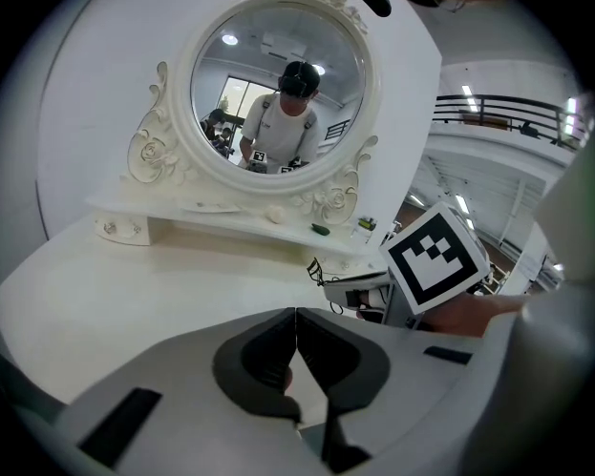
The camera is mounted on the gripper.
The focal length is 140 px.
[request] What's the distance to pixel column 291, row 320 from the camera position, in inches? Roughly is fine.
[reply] 4 inches.
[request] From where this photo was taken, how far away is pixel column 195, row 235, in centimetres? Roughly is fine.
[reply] 32 centimetres.
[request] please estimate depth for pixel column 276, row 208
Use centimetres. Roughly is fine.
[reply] 33 centimetres.
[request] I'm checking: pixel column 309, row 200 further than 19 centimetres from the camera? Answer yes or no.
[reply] Yes.
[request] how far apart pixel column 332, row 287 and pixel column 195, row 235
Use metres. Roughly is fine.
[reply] 0.35 metres.
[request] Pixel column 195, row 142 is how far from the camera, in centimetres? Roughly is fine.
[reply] 24 centimetres.
